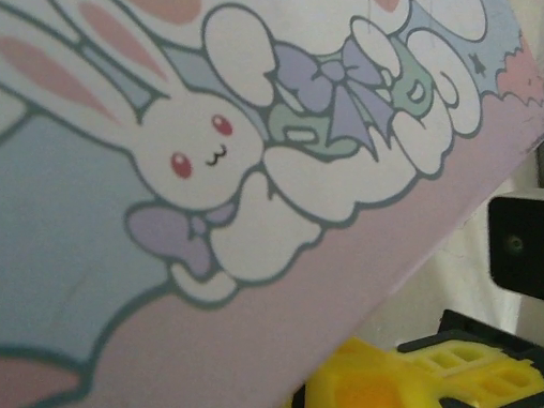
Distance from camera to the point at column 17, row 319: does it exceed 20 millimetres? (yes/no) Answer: yes
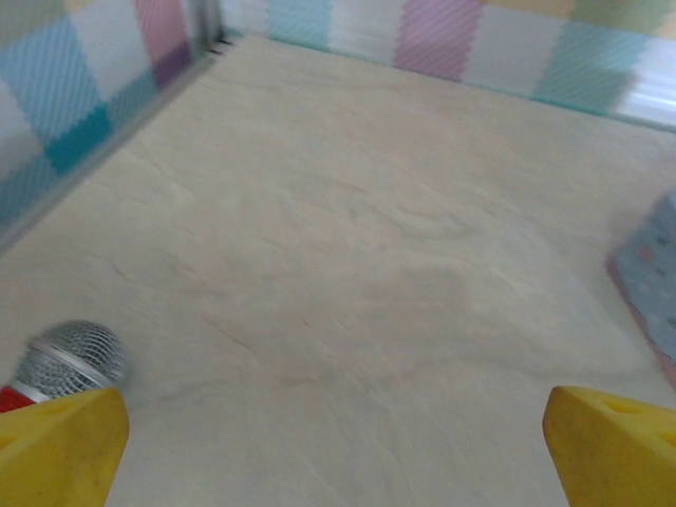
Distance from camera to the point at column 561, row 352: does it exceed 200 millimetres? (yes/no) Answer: yes
